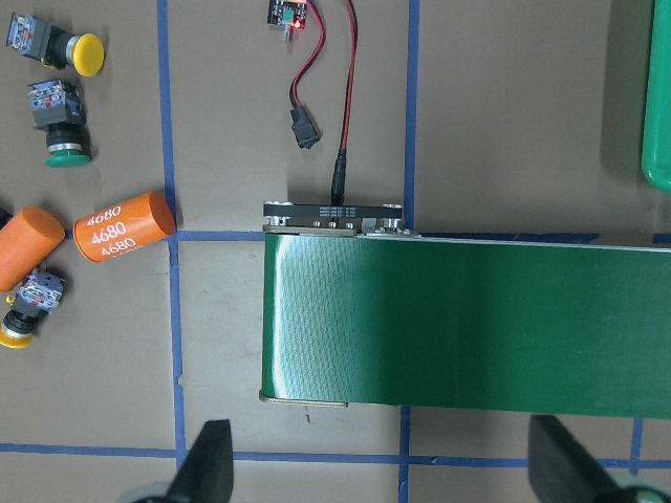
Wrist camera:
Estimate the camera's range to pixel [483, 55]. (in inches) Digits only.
18.0

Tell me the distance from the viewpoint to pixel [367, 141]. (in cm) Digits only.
47.2

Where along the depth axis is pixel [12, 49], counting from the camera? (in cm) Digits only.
48.3

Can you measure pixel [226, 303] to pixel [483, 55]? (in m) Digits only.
0.350

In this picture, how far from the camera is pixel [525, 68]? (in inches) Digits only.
18.0

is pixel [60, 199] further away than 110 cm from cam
No.

